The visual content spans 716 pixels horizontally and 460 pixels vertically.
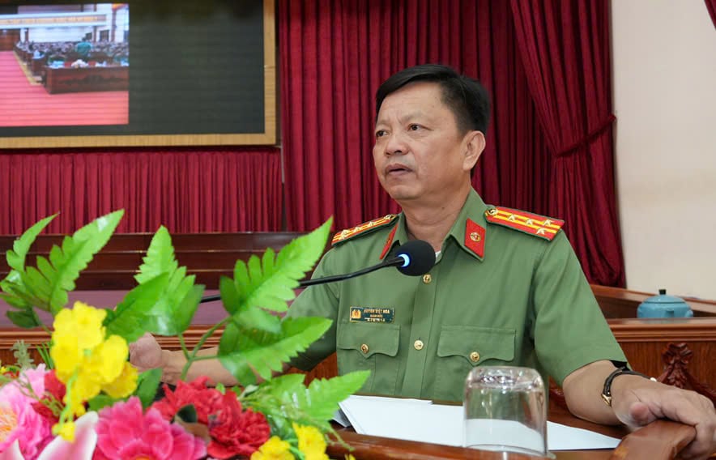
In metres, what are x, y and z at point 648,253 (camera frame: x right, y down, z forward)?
(1.58, 0.13, 3.84)

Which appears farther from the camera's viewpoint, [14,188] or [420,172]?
[14,188]

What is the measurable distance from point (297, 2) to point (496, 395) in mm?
5391

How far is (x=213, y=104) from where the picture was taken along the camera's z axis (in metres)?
5.62

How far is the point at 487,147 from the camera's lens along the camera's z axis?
17.9 feet

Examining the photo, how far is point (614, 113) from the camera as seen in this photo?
14.4 feet

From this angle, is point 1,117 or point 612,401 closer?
point 612,401

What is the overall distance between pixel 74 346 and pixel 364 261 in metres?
1.15

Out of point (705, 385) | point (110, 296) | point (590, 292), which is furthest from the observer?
point (110, 296)

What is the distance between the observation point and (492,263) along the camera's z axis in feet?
4.54

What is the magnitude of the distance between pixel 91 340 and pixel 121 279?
4.28 metres

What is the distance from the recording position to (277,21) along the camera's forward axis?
574 centimetres

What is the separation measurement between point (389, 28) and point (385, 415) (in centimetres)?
506

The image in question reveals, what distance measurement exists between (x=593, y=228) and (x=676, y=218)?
1.04m

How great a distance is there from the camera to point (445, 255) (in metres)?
1.42

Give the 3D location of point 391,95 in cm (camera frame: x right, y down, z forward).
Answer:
(7, -28, 147)

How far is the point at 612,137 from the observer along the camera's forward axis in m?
4.44

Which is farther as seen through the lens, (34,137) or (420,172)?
(34,137)

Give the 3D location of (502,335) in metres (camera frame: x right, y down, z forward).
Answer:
(0.27, 0.20, 1.31)

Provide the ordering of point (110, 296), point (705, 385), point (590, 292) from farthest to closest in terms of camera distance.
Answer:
point (110, 296)
point (705, 385)
point (590, 292)

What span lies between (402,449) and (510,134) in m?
5.22

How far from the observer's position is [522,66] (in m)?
5.50

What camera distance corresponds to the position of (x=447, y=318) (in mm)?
1358
